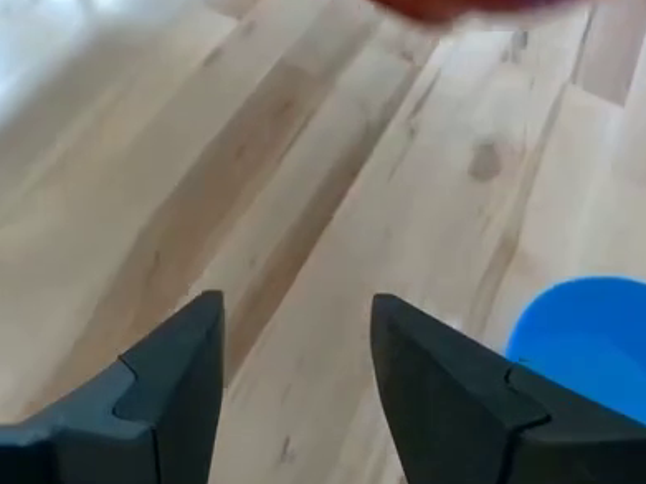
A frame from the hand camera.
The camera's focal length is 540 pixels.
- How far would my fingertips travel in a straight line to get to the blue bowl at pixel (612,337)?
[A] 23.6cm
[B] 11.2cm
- A
